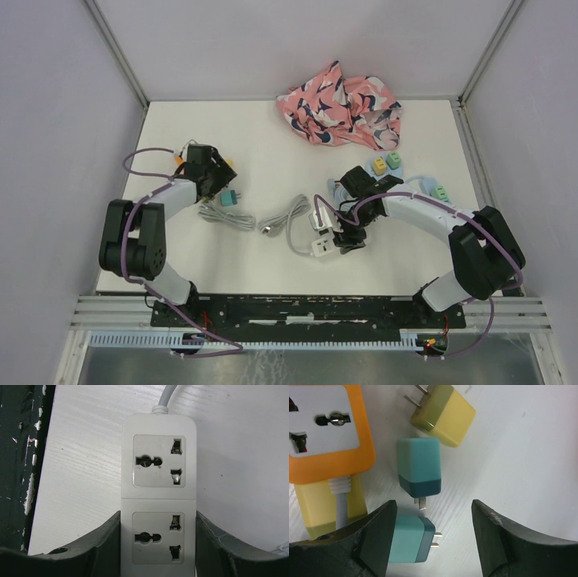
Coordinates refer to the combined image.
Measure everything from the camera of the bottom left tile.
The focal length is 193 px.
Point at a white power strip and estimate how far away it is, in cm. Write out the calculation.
Position in the image: (158, 496)
Edge pixels: (121, 491), (196, 491)
Apparent span = 196 - 121 = 75 px
Physical span ~ 4.8 cm
Distance = focal length * physical span / apparent span = 193 * 4.8 / 75 = 12.4 cm
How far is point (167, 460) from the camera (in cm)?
12.3
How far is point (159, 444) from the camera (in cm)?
12.3
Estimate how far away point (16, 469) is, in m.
0.19
